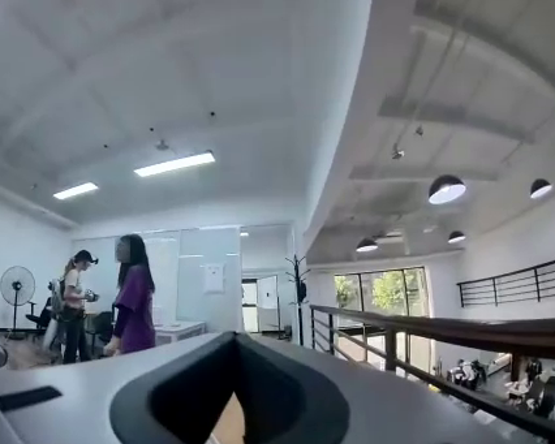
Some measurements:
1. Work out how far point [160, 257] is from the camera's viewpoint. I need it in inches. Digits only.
123.2
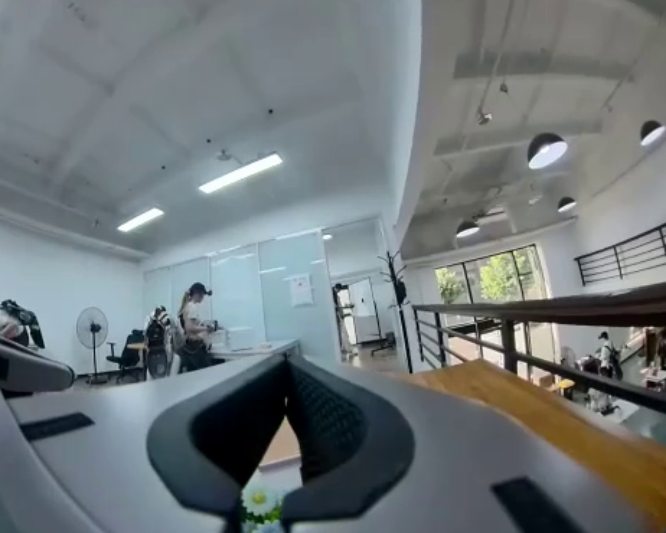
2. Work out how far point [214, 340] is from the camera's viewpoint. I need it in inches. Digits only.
101.7
